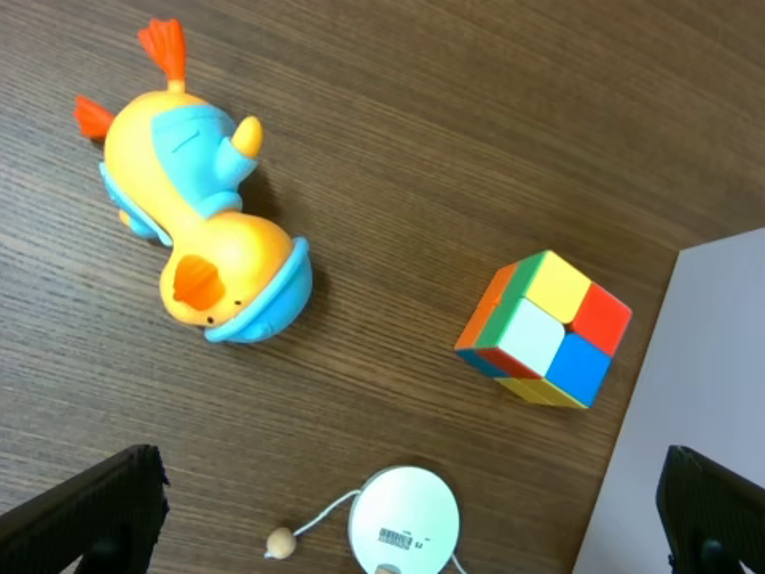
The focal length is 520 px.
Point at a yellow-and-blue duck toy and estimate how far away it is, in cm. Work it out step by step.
Pixel: (238, 278)
Endpoints: (155, 91), (263, 338)
Size in pixels = √((263 − 155)² + (338 − 91)²) = 270 px
Actual size ≈ 10.0 cm
Distance = focal length × actual size ÷ size in pixels = 520 × 10.0 ÷ 270 = 19.3 cm
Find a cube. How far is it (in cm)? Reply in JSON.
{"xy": [545, 327], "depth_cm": 21.6}
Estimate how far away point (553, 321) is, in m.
0.217
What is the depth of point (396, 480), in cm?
22.9
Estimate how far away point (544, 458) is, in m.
0.260
